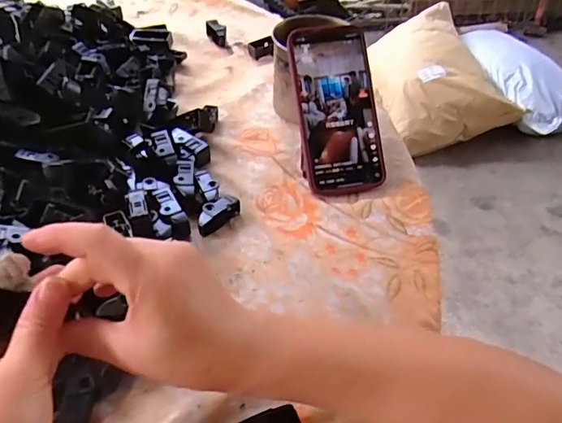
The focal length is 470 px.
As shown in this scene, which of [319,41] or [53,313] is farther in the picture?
[319,41]

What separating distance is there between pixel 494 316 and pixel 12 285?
47.45 inches

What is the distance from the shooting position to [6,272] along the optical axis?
0.27m

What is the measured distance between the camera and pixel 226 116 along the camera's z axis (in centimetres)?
53.6

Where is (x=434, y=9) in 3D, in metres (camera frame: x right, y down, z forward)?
(0.505, -0.665, 1.538)

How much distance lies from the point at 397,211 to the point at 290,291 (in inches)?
5.23

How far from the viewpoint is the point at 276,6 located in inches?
66.53

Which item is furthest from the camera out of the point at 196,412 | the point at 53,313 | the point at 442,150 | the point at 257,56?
the point at 442,150

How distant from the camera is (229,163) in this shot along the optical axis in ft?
1.58

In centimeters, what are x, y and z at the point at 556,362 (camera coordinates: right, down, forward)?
(68.6, 37.5, 116.0)

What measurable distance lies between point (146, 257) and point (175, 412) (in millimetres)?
137

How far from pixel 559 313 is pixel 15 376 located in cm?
131.5

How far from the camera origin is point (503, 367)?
0.30 m

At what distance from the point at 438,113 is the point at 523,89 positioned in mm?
254

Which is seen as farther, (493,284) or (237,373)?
(493,284)

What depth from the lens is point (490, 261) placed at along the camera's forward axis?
52.57 inches

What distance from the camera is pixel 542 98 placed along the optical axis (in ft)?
4.46

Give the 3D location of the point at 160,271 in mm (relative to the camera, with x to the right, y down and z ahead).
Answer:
(-60, 30, 233)

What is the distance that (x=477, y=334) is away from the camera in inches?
47.92

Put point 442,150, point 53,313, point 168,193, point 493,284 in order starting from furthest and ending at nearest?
point 442,150
point 493,284
point 168,193
point 53,313

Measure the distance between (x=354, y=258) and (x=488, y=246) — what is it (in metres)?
1.11

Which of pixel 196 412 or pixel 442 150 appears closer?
pixel 196 412

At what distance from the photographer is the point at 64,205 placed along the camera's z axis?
38.0 centimetres
